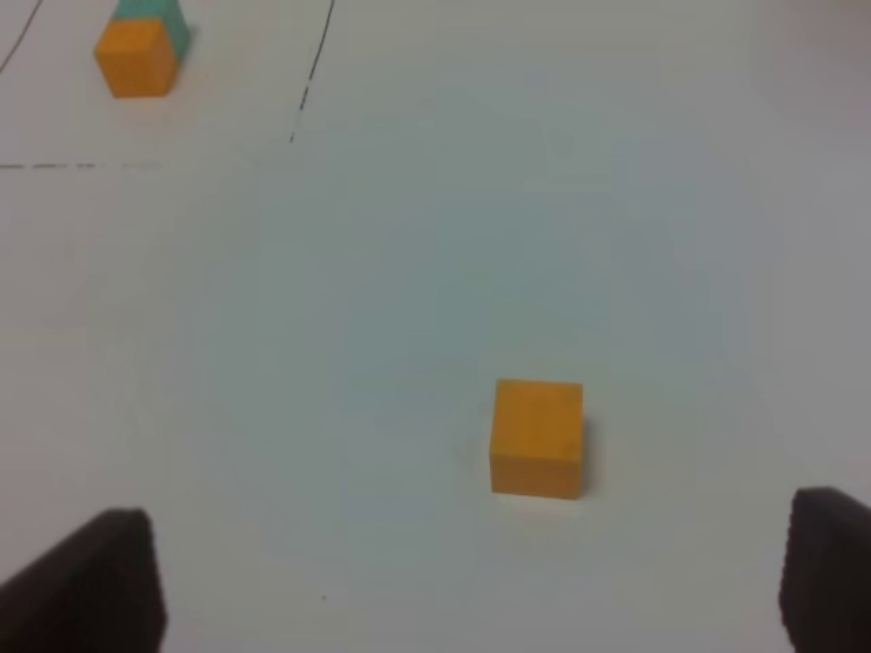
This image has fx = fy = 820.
Compute the distance along the gripper's forward axis from the finger tips to the orange cube at [536, 437]. Reply in plain English.
Answer: 220 mm.
sideways offset the orange cube at [536, 437] vs gripper
Reply in plain English.
Answer: 42 mm to the right.
